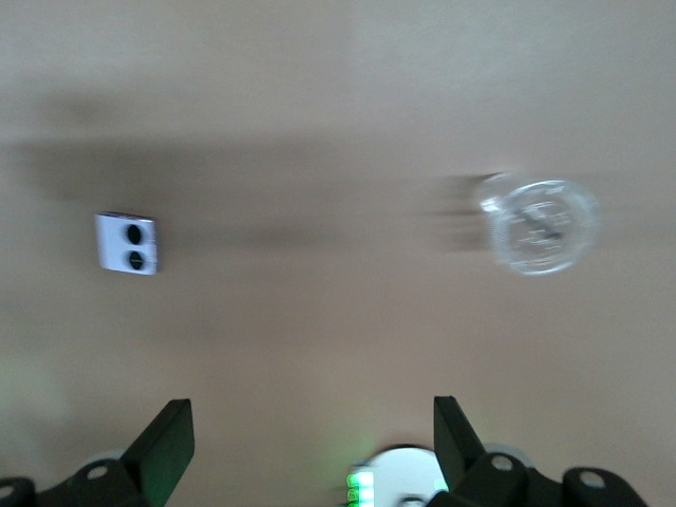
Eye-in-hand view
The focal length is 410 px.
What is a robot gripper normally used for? It is used for grasping, holding and moving objects.
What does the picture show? A small white block with two black dots and a round clear object sit on a plain surface, with black gripper parts at the bottom edge.
How far is the point at <412, 190> from where the picture was taken? [centimetres] Tell me briefly. About 53.0 centimeters.
Please give distance of the point at <246, 146> from the point at pixel <127, 243>. [centimetres] Tell me briefly. About 22.2 centimeters, straight-line.
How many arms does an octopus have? An octopus has eight arms.
How far does the point at pixel <127, 243> lie from the point of view of this shot? [centimetres] Answer in a sentence. That's 57.1 centimeters.
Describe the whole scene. A plain beige-grey surface with soft shadows holds a small white block with two black dots on the left and a clear, round, glass-like object on the right. Black gripper parts reach in along the bottom edge, with a white rounded shape and a green glow between them. The image is slightly blurry.
Estimate how far the point at <412, 190> lies from the point at <258, 390> in the physical scene. [centimetres] Tell me briefly. roughly 40.8 centimeters
